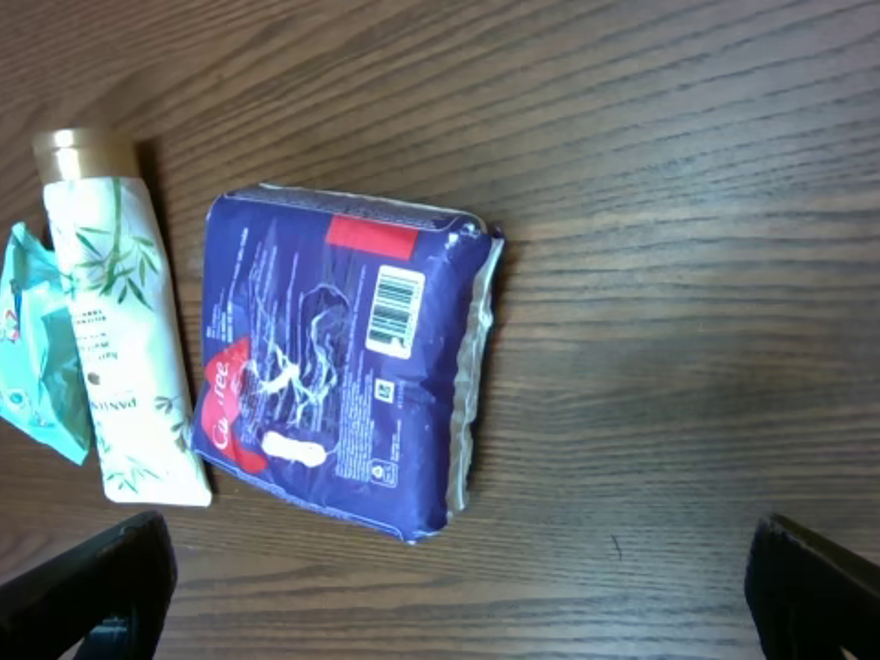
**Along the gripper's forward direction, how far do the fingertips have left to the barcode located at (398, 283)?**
5.5 inches.

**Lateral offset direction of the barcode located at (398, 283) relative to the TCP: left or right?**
Left.

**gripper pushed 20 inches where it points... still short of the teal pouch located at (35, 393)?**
No.

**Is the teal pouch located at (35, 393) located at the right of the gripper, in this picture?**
No.

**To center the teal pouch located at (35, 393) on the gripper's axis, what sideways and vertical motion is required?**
Left: 9.9 inches and down: 4.3 inches.

